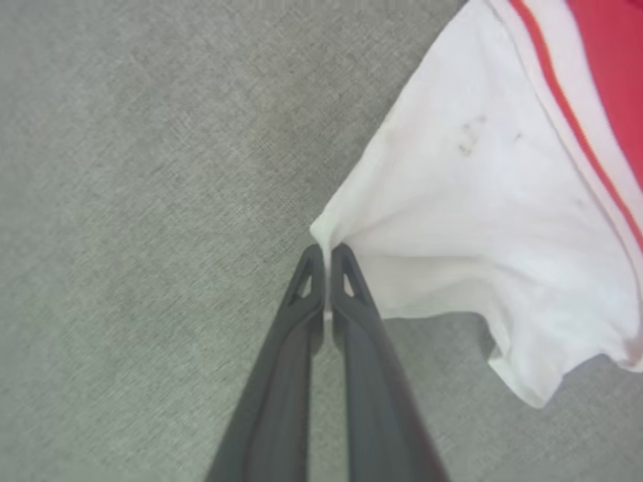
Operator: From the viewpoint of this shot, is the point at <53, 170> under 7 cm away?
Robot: No.
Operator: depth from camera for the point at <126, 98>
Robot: The camera sees the point at <126, 98> at a depth of 14.2 cm.
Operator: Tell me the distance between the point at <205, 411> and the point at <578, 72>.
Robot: distance from the point at <205, 411> to the point at <578, 72> is roughly 20.1 cm
